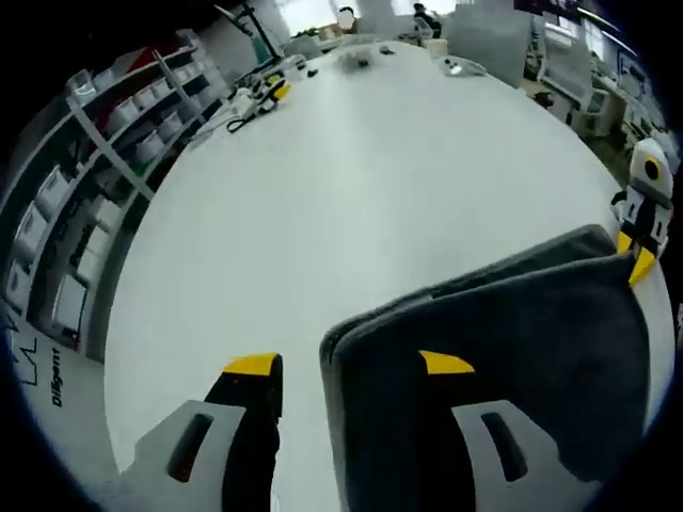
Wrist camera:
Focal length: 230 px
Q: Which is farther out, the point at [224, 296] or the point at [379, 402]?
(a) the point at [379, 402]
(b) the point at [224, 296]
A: b
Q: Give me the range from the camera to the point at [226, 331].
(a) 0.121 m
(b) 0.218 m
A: b
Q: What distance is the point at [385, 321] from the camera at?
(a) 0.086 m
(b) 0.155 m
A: b
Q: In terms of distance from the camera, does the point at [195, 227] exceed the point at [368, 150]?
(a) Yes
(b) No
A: a
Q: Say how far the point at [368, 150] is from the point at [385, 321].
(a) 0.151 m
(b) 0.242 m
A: b
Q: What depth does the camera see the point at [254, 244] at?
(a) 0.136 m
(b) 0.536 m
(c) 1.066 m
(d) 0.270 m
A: d
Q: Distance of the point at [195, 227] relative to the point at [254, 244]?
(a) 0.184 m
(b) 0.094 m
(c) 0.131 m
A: a
